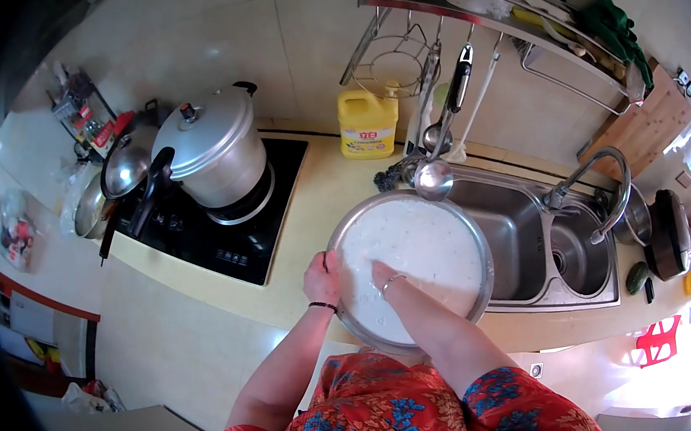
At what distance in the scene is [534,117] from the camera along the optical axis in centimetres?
53.1

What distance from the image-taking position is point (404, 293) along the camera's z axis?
16.15 inches

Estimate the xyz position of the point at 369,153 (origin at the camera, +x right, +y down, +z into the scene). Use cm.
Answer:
(6.6, -17.1, 68.4)

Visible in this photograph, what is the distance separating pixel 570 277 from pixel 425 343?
77.1 centimetres

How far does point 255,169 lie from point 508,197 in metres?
0.760

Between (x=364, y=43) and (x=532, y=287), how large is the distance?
759 mm

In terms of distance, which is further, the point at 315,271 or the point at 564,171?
the point at 564,171

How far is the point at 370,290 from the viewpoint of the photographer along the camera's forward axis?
1.572ft

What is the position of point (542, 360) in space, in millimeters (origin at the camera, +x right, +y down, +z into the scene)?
(1175, 911, 1025)

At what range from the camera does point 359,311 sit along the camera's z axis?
46.8 cm

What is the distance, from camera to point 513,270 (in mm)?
711

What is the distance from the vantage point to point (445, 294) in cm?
46.5

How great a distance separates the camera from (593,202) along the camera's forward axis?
1.997 feet

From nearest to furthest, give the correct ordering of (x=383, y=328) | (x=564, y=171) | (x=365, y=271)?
(x=383, y=328), (x=365, y=271), (x=564, y=171)

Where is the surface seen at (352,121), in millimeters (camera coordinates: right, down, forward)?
(15, -226, 588)

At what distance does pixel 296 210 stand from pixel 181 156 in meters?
0.334

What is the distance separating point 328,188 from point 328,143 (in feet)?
0.494

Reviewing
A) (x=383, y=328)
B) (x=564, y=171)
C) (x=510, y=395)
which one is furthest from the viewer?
(x=564, y=171)

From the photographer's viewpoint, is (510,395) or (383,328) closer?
(510,395)

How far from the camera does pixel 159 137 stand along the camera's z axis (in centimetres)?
46.0

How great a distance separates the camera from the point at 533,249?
630 mm

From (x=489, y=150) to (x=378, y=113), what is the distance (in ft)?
1.270
